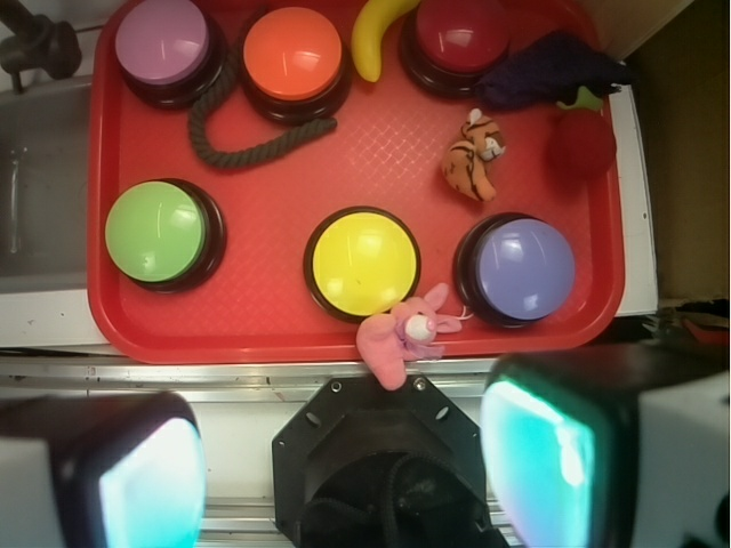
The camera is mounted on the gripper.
How far does the camera sit from the spot at pixel (260, 420)? Roughly is fine. Say it as you would aloud.
=> Two hundred seventy-six millimetres
How far does the spot at pixel (115, 282) lie from the point of view of this shot? Roughly is fine. Say it as you would aloud.
=> Two hundred seventy-seven millimetres
Range to the spot at pixel (257, 357)? Roughly is fine. Say it as you would aloud.
=> Two hundred sixty-six millimetres
Estimate, in the real 3D scene, the distance from the spot at pixel (80, 276) to the spot at pixel (38, 280). Roughly is fine. Say it as you would aloud.
=> Thirty-nine millimetres
I need to know: is the spot at pixel (80, 276) over 140 millimetres from the camera? True or false?
=> True
From where this photo was taken, how far away is the spot at pixel (446, 369)? Roughly is fine. Say it as you would aloud.
=> Two hundred seventy-four millimetres
